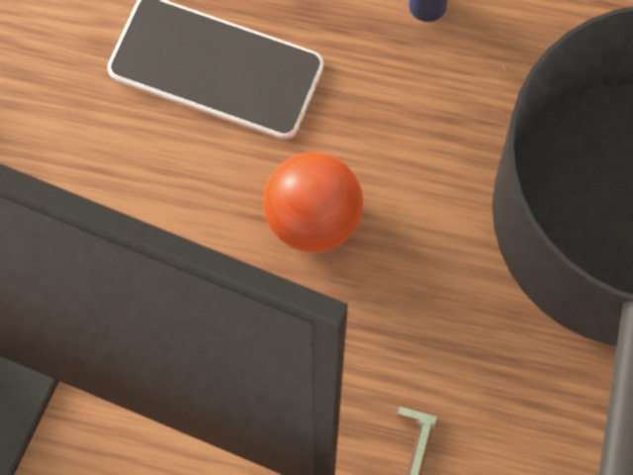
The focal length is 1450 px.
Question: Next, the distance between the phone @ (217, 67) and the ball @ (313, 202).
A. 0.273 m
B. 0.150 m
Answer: B.

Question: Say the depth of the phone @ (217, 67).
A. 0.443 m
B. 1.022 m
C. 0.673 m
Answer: B.

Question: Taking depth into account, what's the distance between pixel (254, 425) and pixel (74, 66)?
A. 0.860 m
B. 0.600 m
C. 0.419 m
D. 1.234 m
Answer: C.

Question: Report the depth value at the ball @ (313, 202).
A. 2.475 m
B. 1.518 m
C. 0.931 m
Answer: C.

